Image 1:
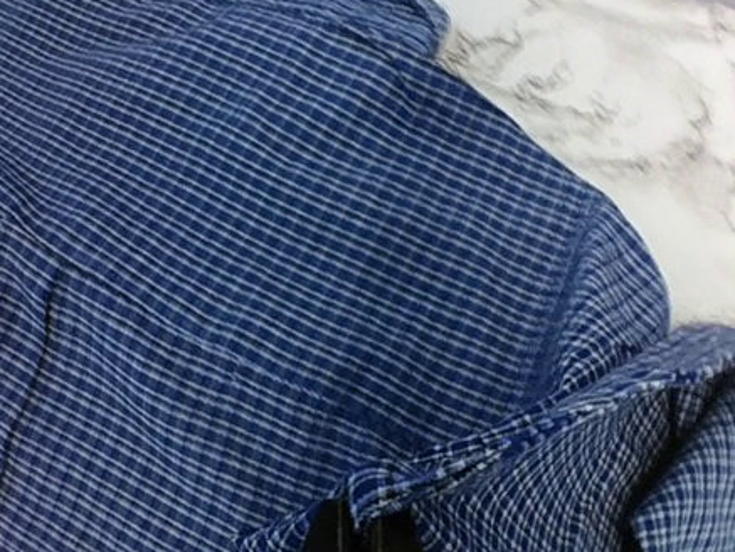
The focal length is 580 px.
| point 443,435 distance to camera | 19.9 centimeters. |
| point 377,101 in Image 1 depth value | 22.3 centimeters. |
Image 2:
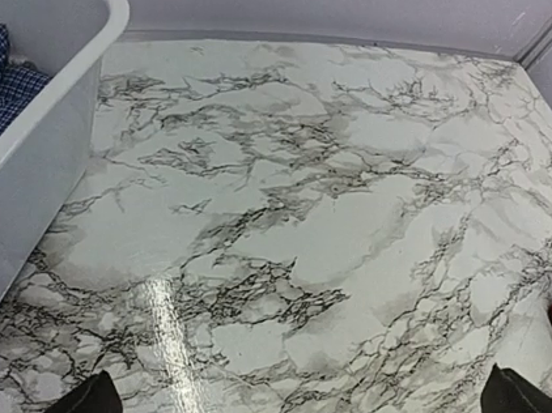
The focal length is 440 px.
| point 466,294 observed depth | 42.0 centimeters. |
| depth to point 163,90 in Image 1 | 22.7 centimeters. |
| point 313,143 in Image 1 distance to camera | 22.2 centimeters. |
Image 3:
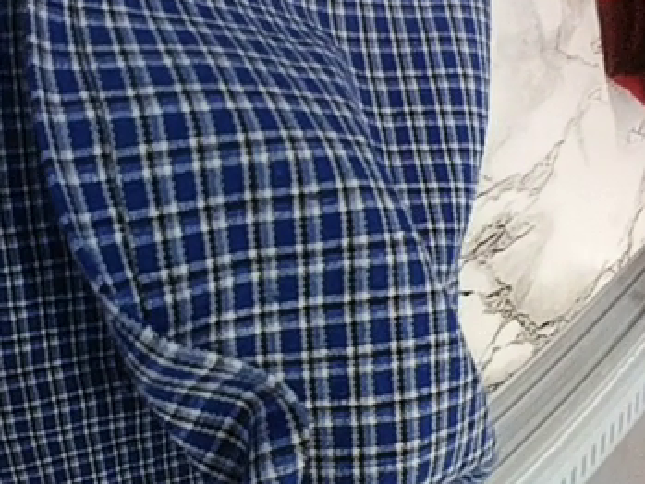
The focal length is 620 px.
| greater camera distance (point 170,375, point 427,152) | Point 427,152. |
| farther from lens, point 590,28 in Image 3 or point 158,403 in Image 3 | Point 590,28 in Image 3. |
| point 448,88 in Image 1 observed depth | 22.5 centimeters. |
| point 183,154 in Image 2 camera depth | 40.0 centimeters. |
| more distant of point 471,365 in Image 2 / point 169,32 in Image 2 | Point 169,32 in Image 2. |
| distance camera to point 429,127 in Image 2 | 53.2 centimeters. |
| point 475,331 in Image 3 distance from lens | 24.2 centimeters. |
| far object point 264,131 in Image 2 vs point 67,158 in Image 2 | Point 264,131 in Image 2. |
